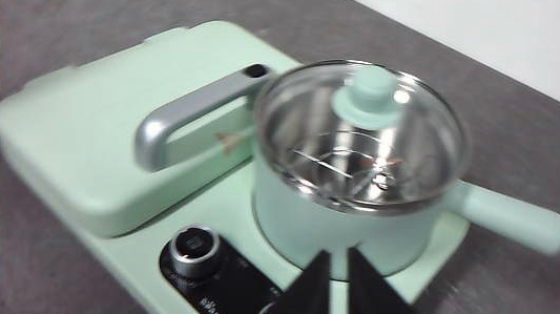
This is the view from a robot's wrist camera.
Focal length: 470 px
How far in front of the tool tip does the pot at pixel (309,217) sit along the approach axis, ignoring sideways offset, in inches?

6.7 inches

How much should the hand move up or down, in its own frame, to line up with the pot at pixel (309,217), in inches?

down: 3.2 inches

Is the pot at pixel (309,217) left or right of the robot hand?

left

